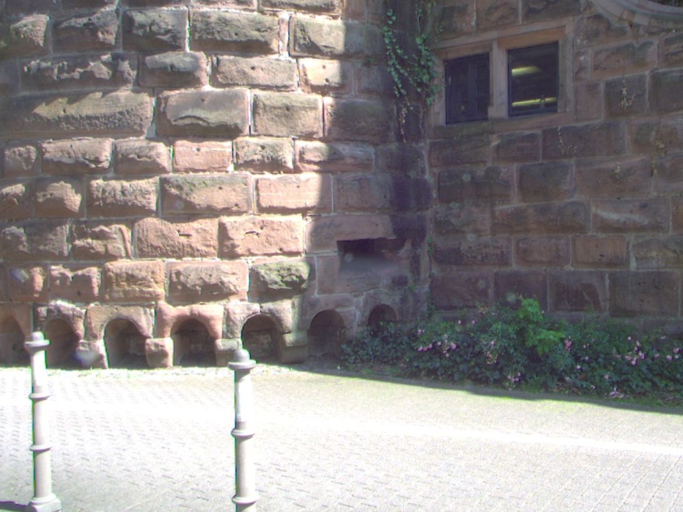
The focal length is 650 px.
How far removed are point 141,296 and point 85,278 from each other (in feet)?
2.08

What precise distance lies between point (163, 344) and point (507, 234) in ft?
13.0

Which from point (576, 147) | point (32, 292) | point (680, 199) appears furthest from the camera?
point (32, 292)

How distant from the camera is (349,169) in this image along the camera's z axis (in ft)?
24.2

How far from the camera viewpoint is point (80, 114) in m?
7.12

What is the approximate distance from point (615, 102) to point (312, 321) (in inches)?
157

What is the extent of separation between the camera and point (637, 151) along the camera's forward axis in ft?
21.4

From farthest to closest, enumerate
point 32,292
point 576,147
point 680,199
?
point 32,292, point 576,147, point 680,199

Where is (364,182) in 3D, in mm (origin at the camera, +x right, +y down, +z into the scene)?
(280, -809, 7414)

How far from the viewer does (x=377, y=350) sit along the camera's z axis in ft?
24.5

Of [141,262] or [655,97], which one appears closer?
[655,97]

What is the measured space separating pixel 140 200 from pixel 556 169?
442 cm

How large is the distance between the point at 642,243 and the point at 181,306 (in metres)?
4.89

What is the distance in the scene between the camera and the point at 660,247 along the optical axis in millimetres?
6410

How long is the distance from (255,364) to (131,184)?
2223 mm

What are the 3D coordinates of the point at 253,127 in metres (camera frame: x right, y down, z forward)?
(-0.91, -1.31, 7.03)

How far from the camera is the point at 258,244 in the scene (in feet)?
23.2

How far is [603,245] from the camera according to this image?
266 inches

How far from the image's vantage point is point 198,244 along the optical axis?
23.0 feet

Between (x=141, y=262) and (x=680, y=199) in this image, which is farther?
(x=141, y=262)

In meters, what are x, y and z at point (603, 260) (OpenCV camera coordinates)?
(2.83, 0.05, 6.76)

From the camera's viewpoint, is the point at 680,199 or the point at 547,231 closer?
the point at 680,199

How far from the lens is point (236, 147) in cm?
704
